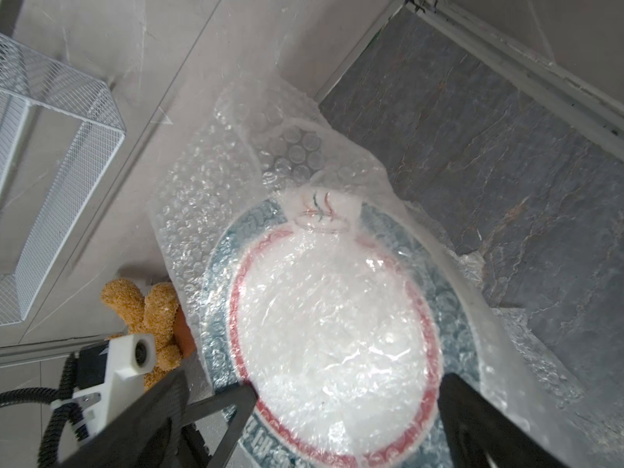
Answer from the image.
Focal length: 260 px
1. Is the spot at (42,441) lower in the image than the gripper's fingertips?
yes
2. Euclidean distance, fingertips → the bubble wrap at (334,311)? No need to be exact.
about 3 in
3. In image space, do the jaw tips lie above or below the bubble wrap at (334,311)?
below
